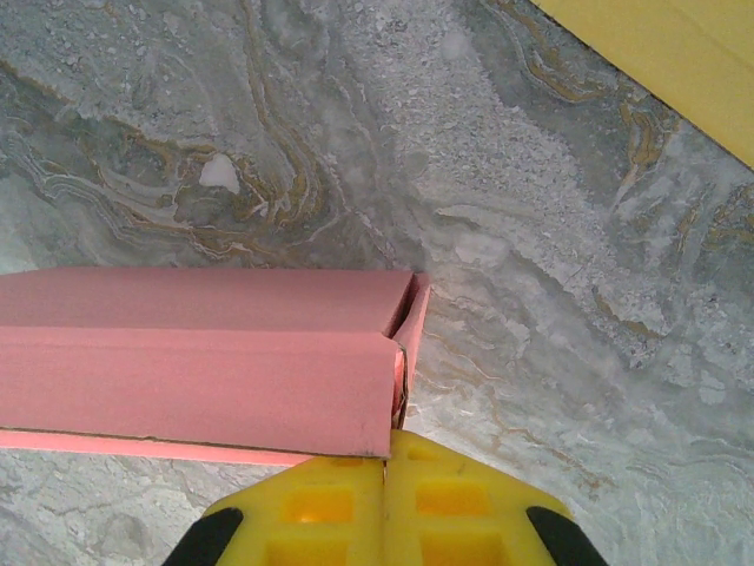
Only counting the approach direction, the yellow sheet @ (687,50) is forward of the fingertip plane by 0.139 meters.
To be aimed dead at the yellow sheet, I should move in my camera view up.
The paper box @ (194,364) lies to the gripper's left.
With respect to the gripper tips, the lateral displacement of the yellow sheet is 0.126 meters to the right.
In the gripper frame, the vertical correction needed to align with the paper box @ (194,364) is 0.020 meters up.
